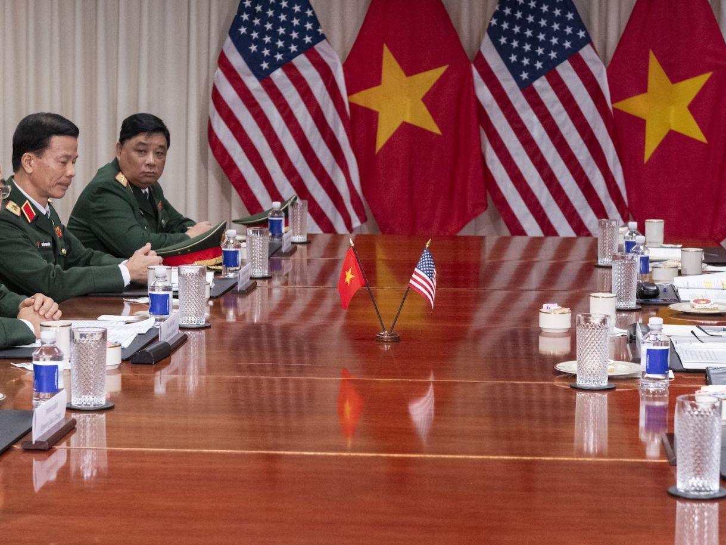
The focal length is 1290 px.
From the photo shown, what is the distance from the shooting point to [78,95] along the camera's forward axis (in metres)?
7.95

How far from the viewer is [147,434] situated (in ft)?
7.88

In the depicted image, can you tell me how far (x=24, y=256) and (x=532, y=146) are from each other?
3.85 m

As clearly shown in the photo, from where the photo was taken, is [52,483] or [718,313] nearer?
[52,483]

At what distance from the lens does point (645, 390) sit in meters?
2.78

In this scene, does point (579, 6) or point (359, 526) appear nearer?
point (359, 526)

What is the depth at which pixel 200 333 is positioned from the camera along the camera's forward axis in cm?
359

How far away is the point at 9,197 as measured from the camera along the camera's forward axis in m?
4.63

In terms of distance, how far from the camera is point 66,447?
2305 mm

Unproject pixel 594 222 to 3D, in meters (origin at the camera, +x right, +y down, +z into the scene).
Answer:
(1.38, -0.30, 7.63)

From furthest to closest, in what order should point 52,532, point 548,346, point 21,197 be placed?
point 21,197
point 548,346
point 52,532

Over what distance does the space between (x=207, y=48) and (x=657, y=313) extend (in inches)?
178

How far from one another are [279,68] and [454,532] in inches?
241

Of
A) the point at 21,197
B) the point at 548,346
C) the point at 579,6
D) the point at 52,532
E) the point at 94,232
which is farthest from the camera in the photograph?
the point at 579,6

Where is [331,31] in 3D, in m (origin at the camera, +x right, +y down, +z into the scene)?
(-0.19, -1.47, 7.86)

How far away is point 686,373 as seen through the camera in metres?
3.02

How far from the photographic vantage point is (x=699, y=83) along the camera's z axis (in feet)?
24.6

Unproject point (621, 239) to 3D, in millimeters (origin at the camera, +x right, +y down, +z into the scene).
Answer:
(1168, -149, 5776)

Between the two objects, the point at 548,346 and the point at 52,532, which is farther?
the point at 548,346

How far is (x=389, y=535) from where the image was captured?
1824 millimetres

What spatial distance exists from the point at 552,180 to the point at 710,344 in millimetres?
4386

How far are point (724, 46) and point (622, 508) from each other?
19.6 ft

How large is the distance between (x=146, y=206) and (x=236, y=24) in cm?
186
